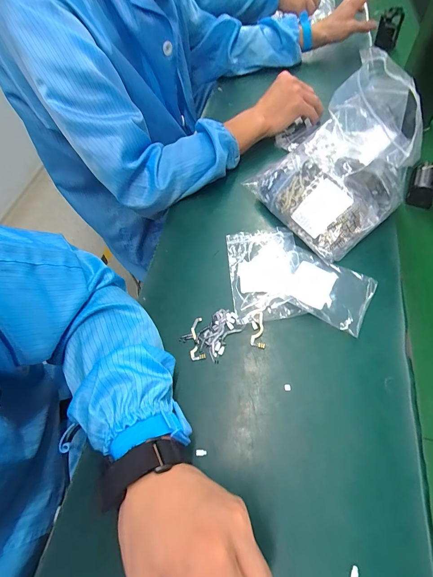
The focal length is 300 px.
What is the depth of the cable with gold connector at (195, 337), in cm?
37.3
